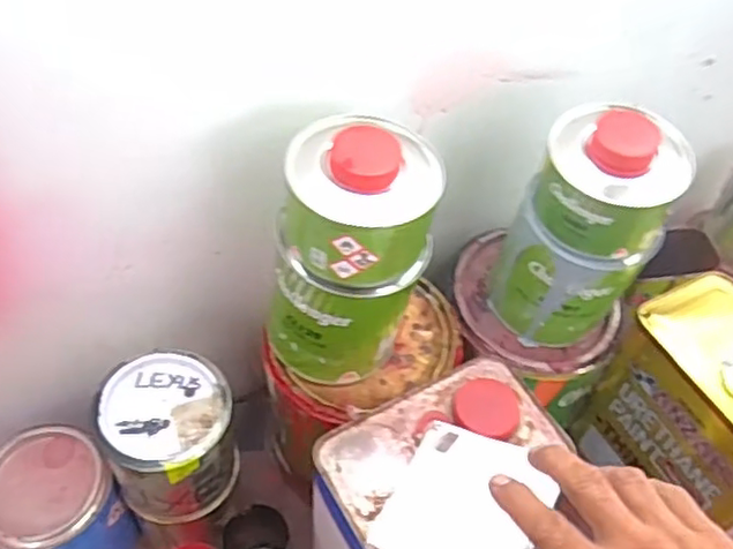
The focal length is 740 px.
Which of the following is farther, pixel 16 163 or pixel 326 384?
pixel 326 384

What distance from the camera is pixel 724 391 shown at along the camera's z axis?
1.869 ft

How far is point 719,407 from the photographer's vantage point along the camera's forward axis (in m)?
0.56

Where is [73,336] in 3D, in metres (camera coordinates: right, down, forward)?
(-0.252, 0.053, 0.635)

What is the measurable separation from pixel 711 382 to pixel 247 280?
0.38 meters

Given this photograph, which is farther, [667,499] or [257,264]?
[257,264]

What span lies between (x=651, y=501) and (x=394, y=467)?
18.0 centimetres

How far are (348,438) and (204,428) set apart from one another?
112mm

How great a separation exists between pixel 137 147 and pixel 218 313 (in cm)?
17.7

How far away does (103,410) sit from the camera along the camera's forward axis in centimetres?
55.1

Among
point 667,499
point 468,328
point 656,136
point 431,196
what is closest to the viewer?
point 667,499

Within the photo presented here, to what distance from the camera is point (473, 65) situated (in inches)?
22.60

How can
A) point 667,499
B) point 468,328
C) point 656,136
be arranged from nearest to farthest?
point 667,499
point 656,136
point 468,328

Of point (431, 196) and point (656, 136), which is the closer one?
point (431, 196)

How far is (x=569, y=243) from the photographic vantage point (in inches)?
21.65

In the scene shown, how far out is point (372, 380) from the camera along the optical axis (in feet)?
1.98

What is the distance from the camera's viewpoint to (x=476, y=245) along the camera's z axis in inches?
27.61

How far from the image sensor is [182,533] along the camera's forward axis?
2.141 ft

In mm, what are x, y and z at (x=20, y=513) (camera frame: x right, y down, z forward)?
(-280, 194, 596)

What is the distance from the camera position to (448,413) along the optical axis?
21.16 inches

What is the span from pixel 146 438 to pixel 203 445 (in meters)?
0.04

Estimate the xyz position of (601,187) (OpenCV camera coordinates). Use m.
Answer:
(0.171, -0.063, 0.536)

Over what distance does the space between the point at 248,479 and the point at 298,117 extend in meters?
0.41
